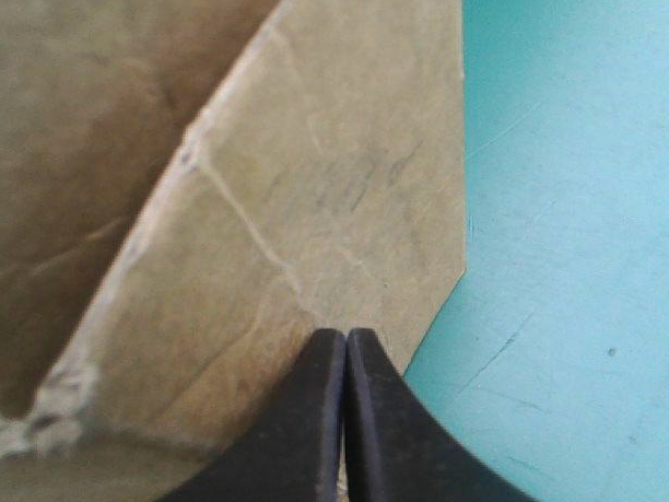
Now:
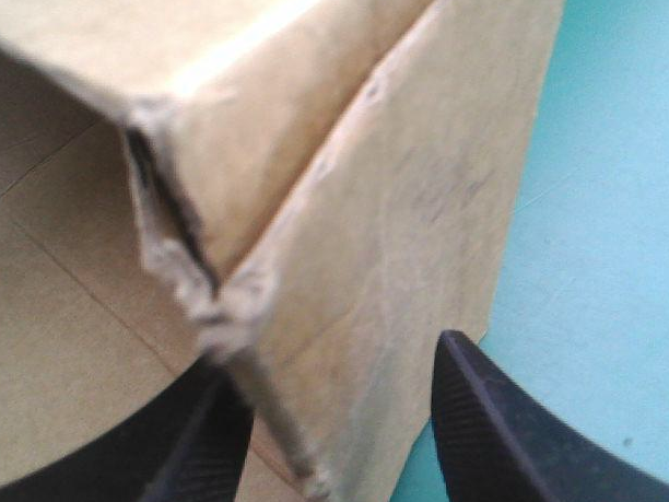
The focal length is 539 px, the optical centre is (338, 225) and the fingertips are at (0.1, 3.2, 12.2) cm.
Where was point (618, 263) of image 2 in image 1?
[595, 183]
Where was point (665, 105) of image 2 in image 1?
[637, 24]
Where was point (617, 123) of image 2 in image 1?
[586, 45]
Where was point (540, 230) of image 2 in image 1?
[517, 157]
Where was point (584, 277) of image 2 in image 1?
[563, 199]
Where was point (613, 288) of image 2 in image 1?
[592, 208]
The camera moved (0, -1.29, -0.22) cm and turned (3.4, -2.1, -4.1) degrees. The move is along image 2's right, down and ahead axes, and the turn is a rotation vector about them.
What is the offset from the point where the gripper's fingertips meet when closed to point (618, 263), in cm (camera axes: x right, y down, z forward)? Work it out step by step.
Match in image 1: (595, 183)
Lens distortion: small
Corrected for the turn = (595, 183) rotated by (-3.4, 2.1, 4.1) degrees = (620, 234)
Parallax in y = 234 - 263 = -29 px
Pixels from centre = 234 - 225 = 9 px
Depth = (focal length * move down - pixels from centre * move ahead) / parallax = (539 * (-1.29) - 9 * (-0.22)) / (-29) = (-695.31 - (-1.98)) / (-29) = -693.33 / (-29) = 23.9 cm
Right of the camera = (x - centre x) * depth / focal length = (618 - 338) * 23.9 / 539 = 12.4 cm
Down from the camera = (y - centre y) * depth / focal length = (263 - 225) * 23.9 / 539 = 1.7 cm
Offset = (right, down, depth) - fingertips = (12.4, 1.7, 23.9) - (0.1, 3.2, 12.2) = (12.3, -1.5, 11.7) cm
Between the fingers? no
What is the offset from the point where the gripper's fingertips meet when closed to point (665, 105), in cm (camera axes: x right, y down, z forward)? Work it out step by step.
Match in image 1: (637, 24)
Lens distortion: small
Corrected for the turn = (637, 24) rotated by (-3.4, 2.1, 4.1) degrees = (670, 78)
Parallax in y = 78 - 105 = -27 px
Pixels from centre = 78 - 225 = -147 px
Depth = (focal length * move down - pixels from centre * move ahead) / parallax = (539 * (-1.29) - (-147) * (-0.22)) / (-27) = (-695.31 - 32.34) / (-27) = -727.65 / (-27) = 26.9 cm
Right of the camera ≈ 16.1 cm
Down from the camera ≈ -5.9 cm
Offset = (right, down, depth) - fingertips = (16.1, -5.9, 26.9) - (0.1, 3.2, 12.2) = (16.0, -9.1, 14.7) cm
Between the fingers? no
